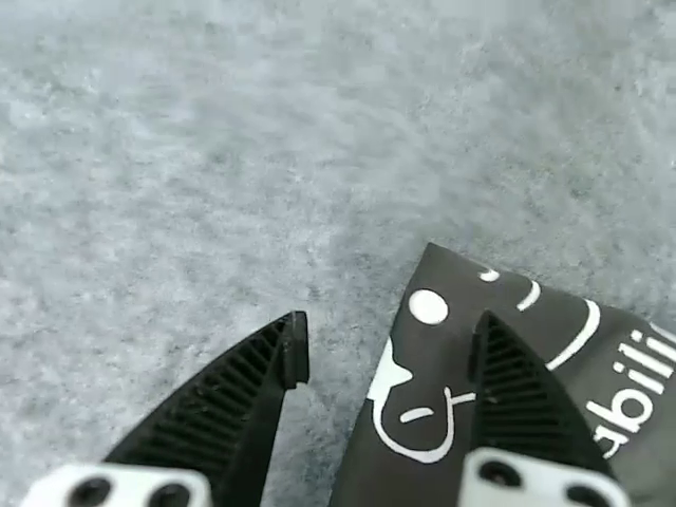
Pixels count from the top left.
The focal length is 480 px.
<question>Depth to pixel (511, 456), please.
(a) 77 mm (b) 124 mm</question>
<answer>(a)</answer>
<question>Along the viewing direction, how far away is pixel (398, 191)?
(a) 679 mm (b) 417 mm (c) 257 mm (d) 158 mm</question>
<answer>(d)</answer>
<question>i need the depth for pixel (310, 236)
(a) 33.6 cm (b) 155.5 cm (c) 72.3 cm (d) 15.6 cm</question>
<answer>(d)</answer>
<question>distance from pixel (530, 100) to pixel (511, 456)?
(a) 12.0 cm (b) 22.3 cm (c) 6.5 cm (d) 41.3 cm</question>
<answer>(a)</answer>
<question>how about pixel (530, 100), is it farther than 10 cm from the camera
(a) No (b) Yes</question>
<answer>(b)</answer>
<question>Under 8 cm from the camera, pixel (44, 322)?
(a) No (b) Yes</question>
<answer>(a)</answer>
